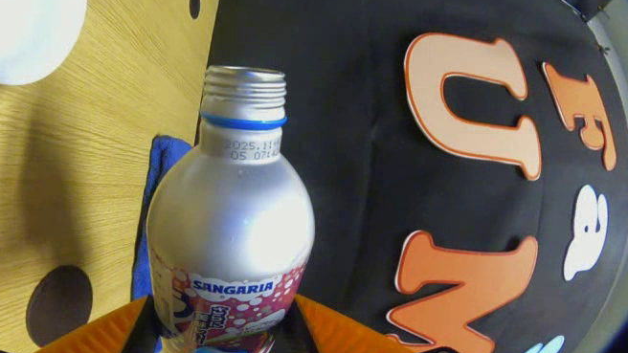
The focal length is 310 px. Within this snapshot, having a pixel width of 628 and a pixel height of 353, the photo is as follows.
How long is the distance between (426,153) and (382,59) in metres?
0.190

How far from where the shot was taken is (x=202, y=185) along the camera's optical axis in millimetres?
84

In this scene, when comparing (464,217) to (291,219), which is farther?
(464,217)

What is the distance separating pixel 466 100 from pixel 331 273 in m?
0.398

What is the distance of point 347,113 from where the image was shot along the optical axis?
48.0 cm

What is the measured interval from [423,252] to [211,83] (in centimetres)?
46.0

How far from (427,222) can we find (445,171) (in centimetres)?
9.5

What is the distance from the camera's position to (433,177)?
1.549ft

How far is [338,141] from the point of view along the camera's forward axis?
0.480 m

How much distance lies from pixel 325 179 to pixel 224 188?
394 millimetres

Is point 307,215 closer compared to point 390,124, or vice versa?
point 307,215

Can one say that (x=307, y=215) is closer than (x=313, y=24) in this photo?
Yes

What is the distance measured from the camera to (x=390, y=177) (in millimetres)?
472

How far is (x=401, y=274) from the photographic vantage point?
0.452m

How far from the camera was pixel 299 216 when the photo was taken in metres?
0.097

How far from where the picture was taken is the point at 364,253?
45.9 centimetres

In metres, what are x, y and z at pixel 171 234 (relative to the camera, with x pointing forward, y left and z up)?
(0.082, 0.041, -0.020)

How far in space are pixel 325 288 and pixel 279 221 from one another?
1.341 feet

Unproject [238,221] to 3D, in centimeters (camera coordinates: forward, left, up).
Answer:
(8.3, 2.1, -1.4)

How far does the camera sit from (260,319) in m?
0.100

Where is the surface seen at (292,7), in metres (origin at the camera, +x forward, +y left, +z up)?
(0.487, 0.016, 0.351)
